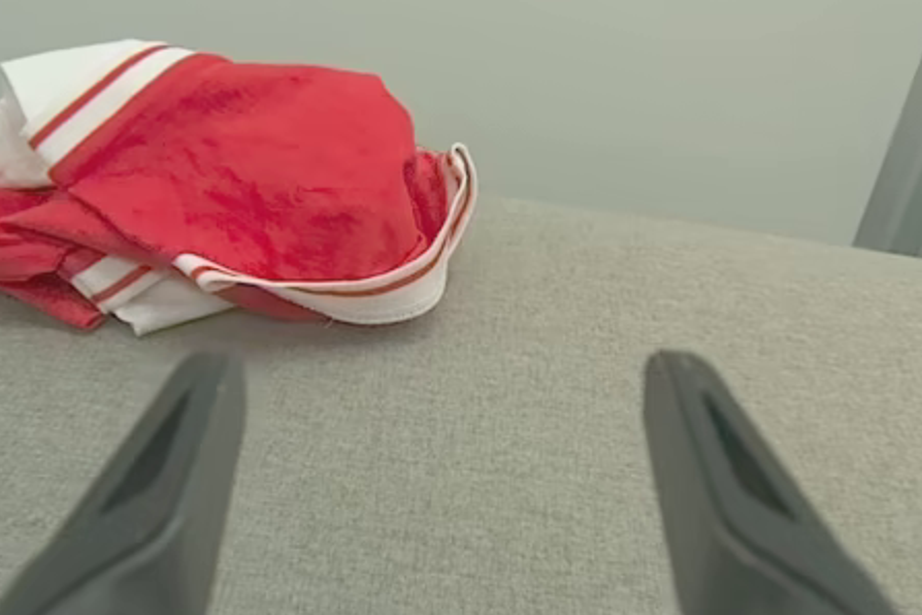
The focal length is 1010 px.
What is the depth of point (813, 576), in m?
0.08
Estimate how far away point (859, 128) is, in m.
0.78
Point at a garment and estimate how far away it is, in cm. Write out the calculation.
Location: (182, 182)
Edges: (162, 326), (183, 49)
Apparent size = √((183 - 162)² + (326 - 49)²) = 278 px
Physical size ≈ 10.1 cm
Distance from the camera = focal length × physical size / apparent size = 1010 × 10.1 / 278 = 36.7 cm
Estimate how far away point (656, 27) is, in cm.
75.4
